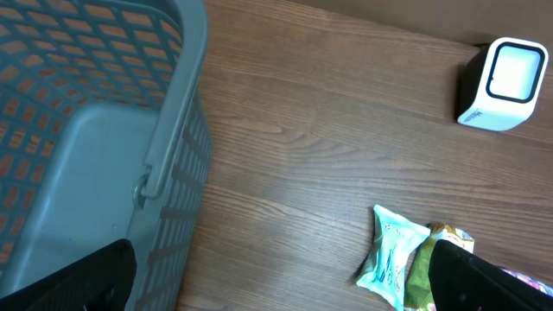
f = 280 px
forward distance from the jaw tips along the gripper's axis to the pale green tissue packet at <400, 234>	24.4 cm
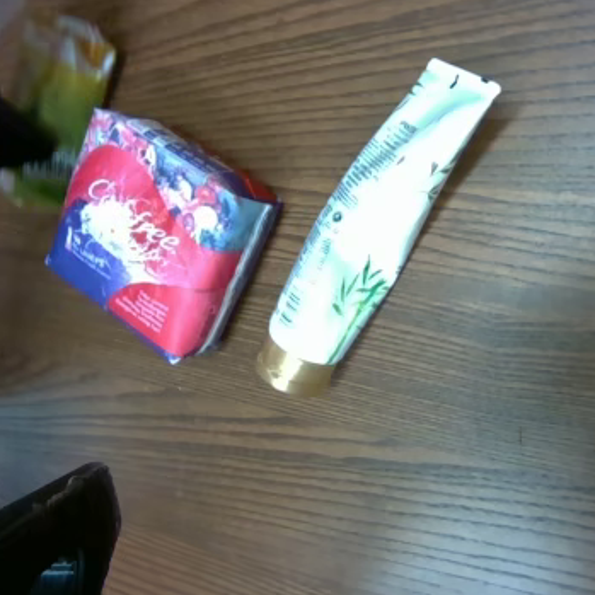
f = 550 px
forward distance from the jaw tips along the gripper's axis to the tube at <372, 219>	22.3 cm
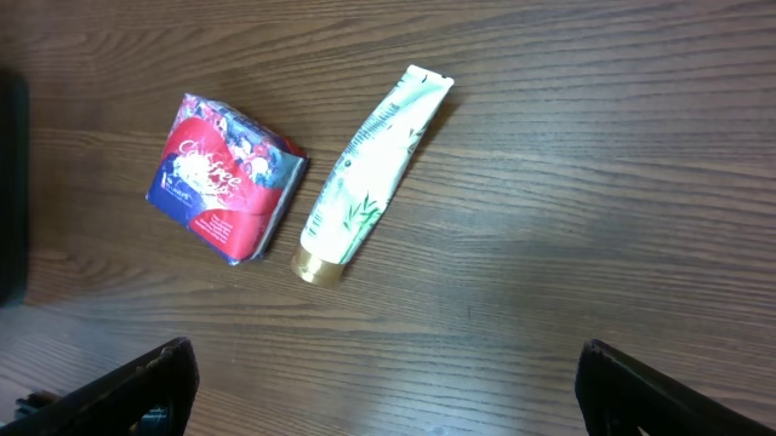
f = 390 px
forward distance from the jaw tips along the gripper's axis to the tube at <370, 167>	24.7 cm
